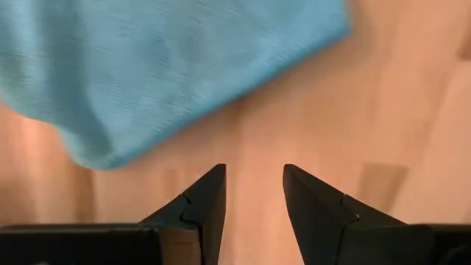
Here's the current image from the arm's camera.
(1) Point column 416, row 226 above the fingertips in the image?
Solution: no
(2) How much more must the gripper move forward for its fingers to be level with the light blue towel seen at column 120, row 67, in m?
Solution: around 0.05 meters
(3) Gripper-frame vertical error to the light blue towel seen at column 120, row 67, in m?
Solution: 0.04 meters up
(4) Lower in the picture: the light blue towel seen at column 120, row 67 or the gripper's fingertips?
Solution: the gripper's fingertips
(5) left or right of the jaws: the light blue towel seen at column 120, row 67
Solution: left
